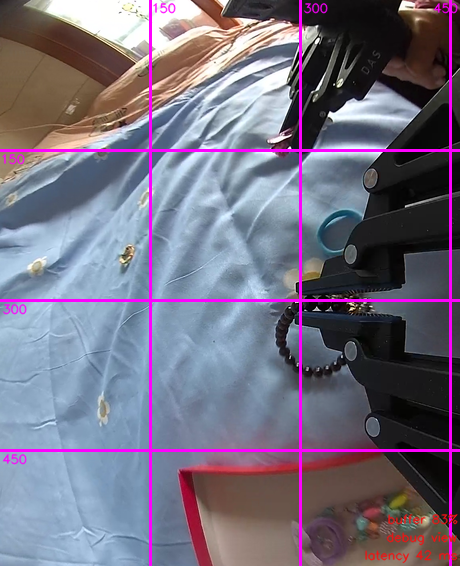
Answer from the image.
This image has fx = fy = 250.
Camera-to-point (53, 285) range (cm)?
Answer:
approx. 40.3 cm
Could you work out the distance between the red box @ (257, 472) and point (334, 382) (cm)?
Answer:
approx. 7.9 cm
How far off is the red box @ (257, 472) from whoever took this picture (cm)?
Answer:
approx. 12.5 cm
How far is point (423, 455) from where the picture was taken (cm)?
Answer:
approx. 4.0 cm
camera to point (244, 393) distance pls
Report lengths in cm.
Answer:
approx. 18.0 cm
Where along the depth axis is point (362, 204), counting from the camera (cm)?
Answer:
approx. 16.1 cm
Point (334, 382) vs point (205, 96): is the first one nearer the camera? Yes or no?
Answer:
yes
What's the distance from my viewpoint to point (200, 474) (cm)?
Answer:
approx. 16.9 cm
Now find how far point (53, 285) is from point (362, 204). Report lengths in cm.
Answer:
approx. 51.5 cm
